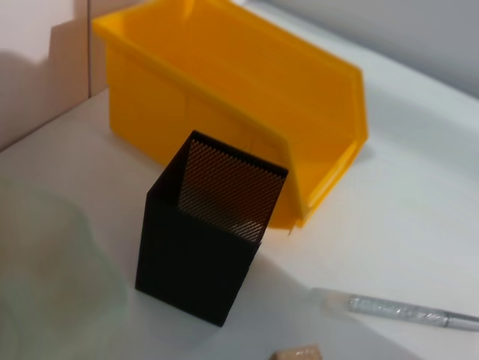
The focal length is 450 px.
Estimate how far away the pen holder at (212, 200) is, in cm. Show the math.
Physical size ≈ 12.4 cm
Opposite edges: (168, 302), (234, 148)
Size in pixels = sqrt((234 - 168)^2 + (302 - 148)^2) = 168 px
Depth = focal length * physical size / size in pixels = 450 * 12.4 / 168 = 33.2 cm
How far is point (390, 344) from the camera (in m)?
0.358
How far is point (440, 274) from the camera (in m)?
0.417
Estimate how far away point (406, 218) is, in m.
0.455
